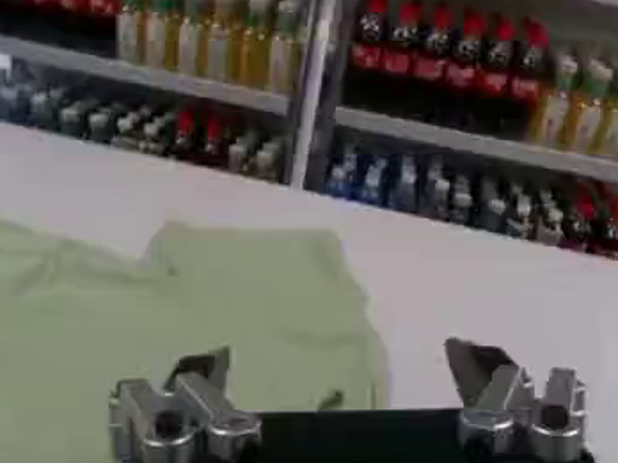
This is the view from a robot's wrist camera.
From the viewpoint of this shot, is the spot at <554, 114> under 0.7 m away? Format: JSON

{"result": false}

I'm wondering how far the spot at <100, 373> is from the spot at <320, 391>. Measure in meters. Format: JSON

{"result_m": 0.140}

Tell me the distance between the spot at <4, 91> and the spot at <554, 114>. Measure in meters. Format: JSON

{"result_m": 1.345}

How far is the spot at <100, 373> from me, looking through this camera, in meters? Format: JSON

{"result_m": 0.370}

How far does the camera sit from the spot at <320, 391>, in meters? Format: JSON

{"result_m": 0.388}

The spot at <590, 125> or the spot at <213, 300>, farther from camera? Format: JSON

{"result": "spot at <590, 125>"}

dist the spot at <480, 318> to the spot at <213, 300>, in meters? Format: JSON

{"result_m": 0.225}

